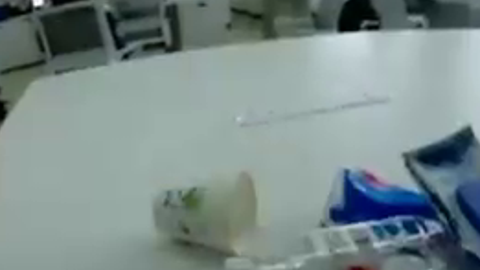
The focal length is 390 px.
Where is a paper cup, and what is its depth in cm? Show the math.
Location: (214, 213)
Edge pixels: (199, 183), (215, 248)
Apparent size = √((215 - 199)² + (248 - 183)²) = 67 px
Physical size ≈ 5.8 cm
Depth = focal length · physical size / apparent size = 390 · 5.8 / 67 = 33.8 cm
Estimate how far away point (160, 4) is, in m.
2.98
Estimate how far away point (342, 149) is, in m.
0.52
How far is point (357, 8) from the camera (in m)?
2.50
